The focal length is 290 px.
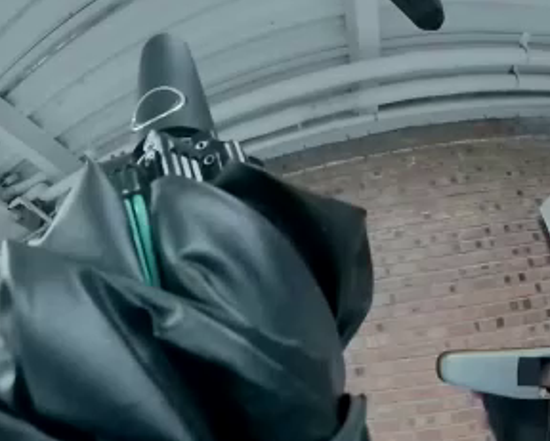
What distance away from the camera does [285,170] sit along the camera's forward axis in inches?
68.21

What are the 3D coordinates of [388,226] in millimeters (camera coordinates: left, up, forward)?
(-552, -12, 1456)

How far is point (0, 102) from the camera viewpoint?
4.189ft

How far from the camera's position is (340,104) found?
1533mm

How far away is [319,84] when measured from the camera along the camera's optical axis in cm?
138.9

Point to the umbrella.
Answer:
(178, 401)

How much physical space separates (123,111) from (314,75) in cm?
114.4

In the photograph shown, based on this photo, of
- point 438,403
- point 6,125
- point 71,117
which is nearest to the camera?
point 438,403

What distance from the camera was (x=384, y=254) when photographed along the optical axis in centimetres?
138.9

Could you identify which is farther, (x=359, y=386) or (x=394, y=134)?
(x=394, y=134)

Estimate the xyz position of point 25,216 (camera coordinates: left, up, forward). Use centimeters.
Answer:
(181.7, 16.0, 171.1)

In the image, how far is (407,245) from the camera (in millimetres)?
1393

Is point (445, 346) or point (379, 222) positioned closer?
point (445, 346)

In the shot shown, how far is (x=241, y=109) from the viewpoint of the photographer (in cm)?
142.2

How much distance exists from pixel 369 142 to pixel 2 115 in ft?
6.857

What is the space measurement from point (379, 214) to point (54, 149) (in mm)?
2000

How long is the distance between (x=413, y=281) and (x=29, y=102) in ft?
7.587

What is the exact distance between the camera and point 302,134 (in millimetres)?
1634
